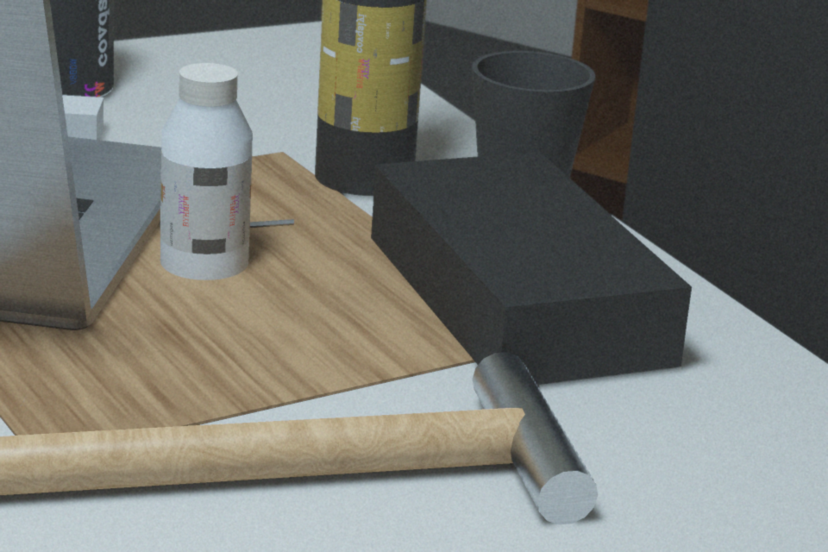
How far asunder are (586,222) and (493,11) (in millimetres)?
3325

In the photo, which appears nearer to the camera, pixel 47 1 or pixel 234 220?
pixel 47 1

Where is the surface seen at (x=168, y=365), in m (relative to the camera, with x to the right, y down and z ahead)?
(-0.118, 0.043, 0.946)

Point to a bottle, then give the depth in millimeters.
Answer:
[206,177], 1011 millimeters

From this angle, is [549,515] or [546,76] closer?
[549,515]

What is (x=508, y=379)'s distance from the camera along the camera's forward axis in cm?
90.4

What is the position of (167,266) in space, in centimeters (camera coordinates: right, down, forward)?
(-13.1, -0.5, 104.1)

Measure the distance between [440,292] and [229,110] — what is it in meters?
0.14

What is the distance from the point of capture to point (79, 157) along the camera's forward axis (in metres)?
1.15

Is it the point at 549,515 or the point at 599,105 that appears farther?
the point at 599,105

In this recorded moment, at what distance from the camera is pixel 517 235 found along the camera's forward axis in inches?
39.41

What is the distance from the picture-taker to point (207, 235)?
102.5 centimetres

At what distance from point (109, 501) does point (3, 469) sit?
0.155 feet

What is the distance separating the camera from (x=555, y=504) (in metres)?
0.84

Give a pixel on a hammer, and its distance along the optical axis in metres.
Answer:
(324, 448), 0.849 metres

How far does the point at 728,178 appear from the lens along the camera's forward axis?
1547mm

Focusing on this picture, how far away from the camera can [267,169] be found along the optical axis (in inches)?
46.54

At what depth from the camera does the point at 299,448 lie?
0.85 m

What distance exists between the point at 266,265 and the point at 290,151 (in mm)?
174
